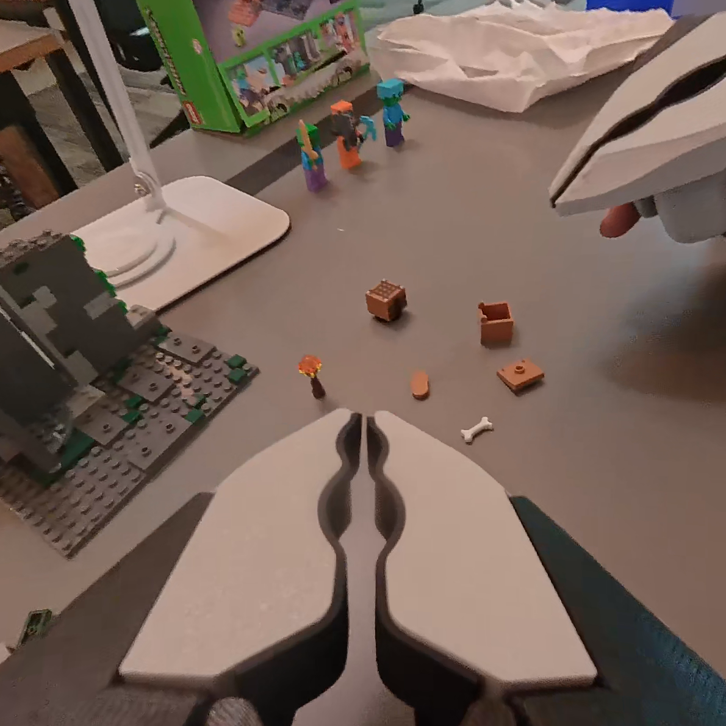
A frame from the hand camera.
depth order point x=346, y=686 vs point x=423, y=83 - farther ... Point x=423, y=83
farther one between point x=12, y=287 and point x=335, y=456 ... Point x=12, y=287
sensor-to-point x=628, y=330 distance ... 0.25 metres
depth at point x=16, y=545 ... 0.21 metres
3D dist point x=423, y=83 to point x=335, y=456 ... 0.49 metres
